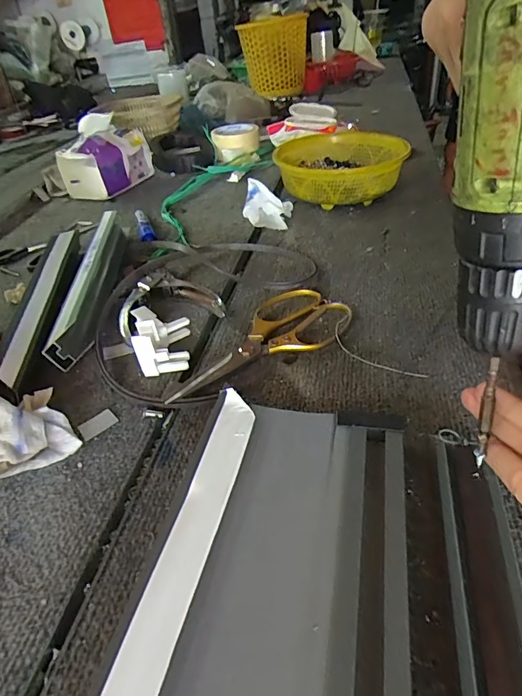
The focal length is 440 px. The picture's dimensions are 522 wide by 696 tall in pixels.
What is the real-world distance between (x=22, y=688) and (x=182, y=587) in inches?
3.51

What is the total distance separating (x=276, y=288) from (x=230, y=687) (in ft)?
1.164

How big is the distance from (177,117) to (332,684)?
115.9 cm

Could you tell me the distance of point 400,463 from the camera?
0.272 m

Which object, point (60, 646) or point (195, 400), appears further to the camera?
point (195, 400)

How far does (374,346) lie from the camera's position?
1.303 ft

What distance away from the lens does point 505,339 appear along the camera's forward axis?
20.3 centimetres

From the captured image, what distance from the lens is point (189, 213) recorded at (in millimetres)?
683

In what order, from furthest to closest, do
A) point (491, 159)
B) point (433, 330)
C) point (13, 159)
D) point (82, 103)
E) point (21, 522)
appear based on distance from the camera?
1. point (82, 103)
2. point (13, 159)
3. point (433, 330)
4. point (21, 522)
5. point (491, 159)

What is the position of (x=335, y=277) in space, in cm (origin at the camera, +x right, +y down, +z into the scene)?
(8.4, -7.9, 49.8)

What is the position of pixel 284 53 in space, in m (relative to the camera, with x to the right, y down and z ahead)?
(0.069, -0.870, 1.305)

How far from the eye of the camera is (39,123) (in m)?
2.082

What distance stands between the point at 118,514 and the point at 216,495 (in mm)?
79

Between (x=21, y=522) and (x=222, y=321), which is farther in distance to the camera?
(x=222, y=321)

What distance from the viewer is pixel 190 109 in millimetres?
1097

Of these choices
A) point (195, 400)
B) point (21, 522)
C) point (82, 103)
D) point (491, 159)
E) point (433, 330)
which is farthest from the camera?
point (82, 103)

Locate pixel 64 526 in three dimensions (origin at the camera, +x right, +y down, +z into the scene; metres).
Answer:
(-0.123, 0.112, 0.278)

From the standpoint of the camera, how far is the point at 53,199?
2.616 feet

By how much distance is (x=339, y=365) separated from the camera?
0.381 meters

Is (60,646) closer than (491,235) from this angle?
No

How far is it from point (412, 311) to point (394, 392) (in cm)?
11.8

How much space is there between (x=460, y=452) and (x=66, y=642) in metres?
0.251

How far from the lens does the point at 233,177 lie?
31.45 inches
